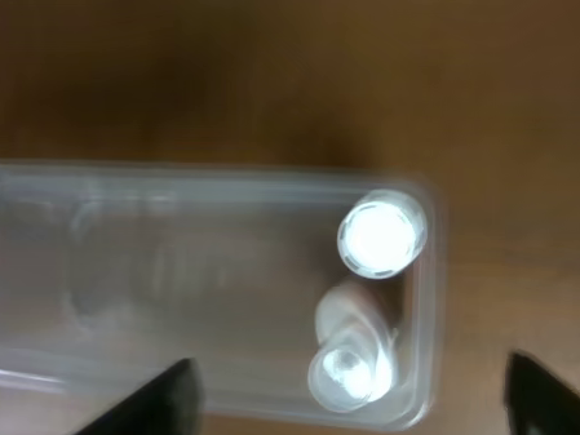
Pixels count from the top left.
Does the white cap at [381, 235] lie on the left-hand or right-hand side of the gripper?
Right
What is the Euclidean distance from the gripper fingertips to the white bottle at [348, 363]? A rough figure will do. Write numbers in words.
Eleven centimetres
how far do the fingers have to go forward to get to the white cap at [381, 235]
A rough figure will do. Write numbers in words.
Ten centimetres
